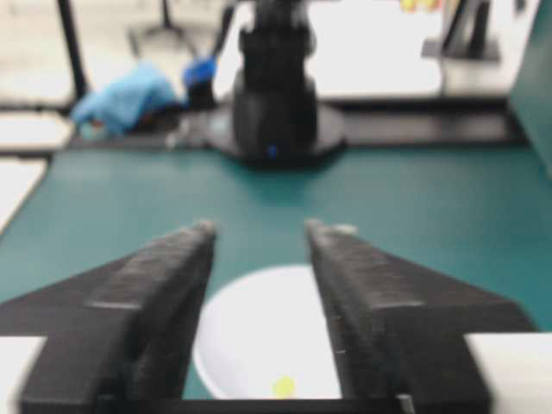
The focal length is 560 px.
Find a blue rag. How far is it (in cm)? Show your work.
Location: (144, 90)
Opposite edges: (92, 120), (166, 79)
Size in pixels = sqrt((166 - 92)**2 + (120 - 79)**2) = 85 px
Physical size ~ 13.0 cm
Distance from the camera = focal length * physical size / size in pixels = 560 * 13.0 / 85 = 85.6 cm
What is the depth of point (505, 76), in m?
1.127
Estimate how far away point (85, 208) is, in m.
0.659
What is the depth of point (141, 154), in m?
0.781
